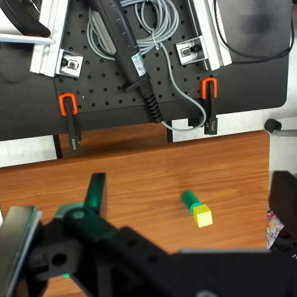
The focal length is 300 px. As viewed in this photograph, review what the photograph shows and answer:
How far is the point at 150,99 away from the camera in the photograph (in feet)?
1.919

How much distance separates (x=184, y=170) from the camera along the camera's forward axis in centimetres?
67.1

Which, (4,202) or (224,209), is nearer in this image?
(4,202)

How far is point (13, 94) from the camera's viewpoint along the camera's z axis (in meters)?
0.557

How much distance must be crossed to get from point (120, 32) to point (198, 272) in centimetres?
49.9

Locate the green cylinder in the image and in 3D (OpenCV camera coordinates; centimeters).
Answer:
(190, 199), at (9.0, 11.1, 66.2)

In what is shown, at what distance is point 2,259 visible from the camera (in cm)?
8.8

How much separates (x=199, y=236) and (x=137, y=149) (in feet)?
0.879

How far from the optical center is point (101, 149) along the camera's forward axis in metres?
0.763

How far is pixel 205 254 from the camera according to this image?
0.097 metres

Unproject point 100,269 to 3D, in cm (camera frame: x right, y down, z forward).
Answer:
(-1.5, 3.8, 9.5)

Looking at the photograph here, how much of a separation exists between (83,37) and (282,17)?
390 millimetres

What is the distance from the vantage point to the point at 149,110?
597mm

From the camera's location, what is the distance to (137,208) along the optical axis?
67.3 centimetres

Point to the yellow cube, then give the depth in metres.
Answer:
(203, 217), 0.614 metres

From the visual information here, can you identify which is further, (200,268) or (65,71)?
(65,71)

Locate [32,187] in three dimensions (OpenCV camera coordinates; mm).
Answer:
(-240, 81, 618)

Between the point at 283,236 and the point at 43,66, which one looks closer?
the point at 43,66

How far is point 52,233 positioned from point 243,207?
68.2cm
